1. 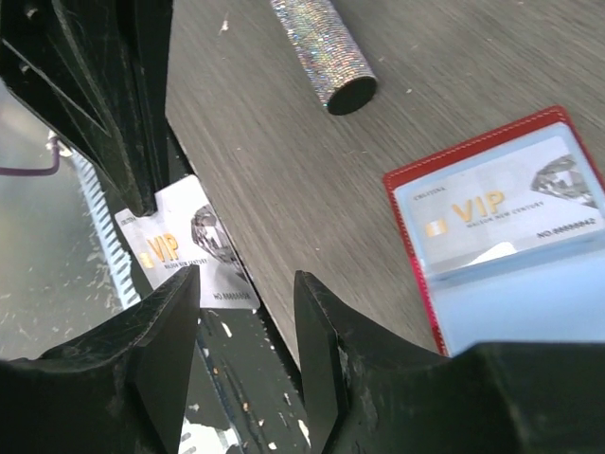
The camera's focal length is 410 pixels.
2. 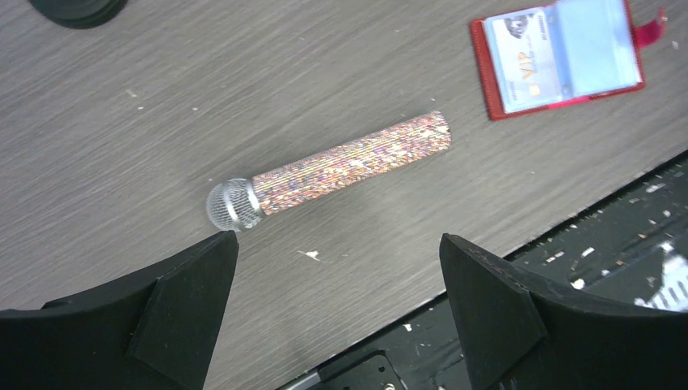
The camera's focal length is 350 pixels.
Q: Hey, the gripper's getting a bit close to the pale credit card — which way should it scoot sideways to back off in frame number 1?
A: left
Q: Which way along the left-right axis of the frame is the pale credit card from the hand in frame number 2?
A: right
